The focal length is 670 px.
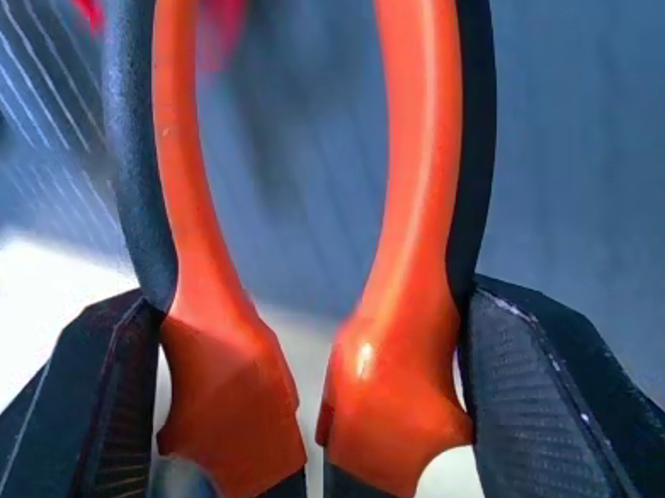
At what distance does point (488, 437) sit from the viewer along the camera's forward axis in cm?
8.9

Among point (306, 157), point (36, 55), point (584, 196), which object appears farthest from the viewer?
point (36, 55)

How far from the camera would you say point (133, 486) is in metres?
0.076

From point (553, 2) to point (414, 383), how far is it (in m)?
0.158

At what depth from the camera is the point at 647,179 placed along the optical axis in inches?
9.13

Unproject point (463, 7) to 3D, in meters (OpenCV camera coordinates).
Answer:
(0.017, -0.031, 0.090)

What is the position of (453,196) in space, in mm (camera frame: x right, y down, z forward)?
(15, -7, 90)

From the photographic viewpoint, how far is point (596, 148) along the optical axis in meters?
0.234

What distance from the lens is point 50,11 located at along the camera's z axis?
0.344 metres

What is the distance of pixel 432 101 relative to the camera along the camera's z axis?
0.293 feet

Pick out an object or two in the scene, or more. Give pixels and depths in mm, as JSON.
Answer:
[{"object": "pliers", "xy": [412, 194], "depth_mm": 91}]

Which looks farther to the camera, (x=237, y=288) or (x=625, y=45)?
(x=625, y=45)

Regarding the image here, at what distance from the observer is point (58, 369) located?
0.231 feet

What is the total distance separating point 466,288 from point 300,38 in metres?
0.196

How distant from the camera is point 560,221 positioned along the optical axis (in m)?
0.262

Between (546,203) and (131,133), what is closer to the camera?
(131,133)

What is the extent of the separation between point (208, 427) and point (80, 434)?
0.088 ft
